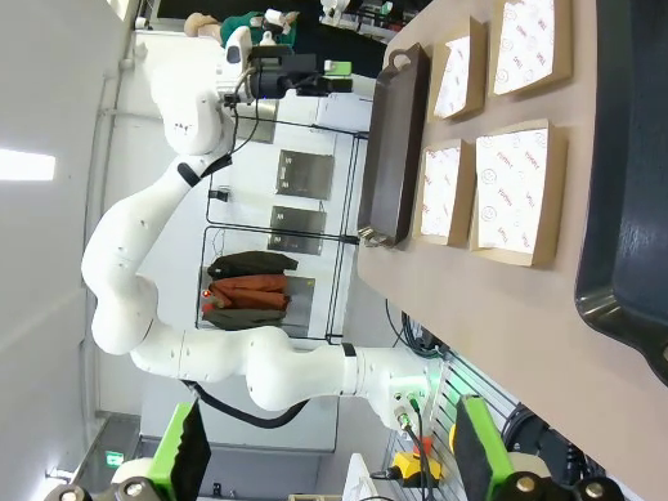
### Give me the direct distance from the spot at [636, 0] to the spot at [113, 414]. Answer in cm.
About 498.3 centimeters, straight-line.

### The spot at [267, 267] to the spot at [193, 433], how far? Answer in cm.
Roughly 399.9 centimeters in a straight line.

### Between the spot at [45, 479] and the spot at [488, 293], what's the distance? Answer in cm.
roughly 377.9 centimeters

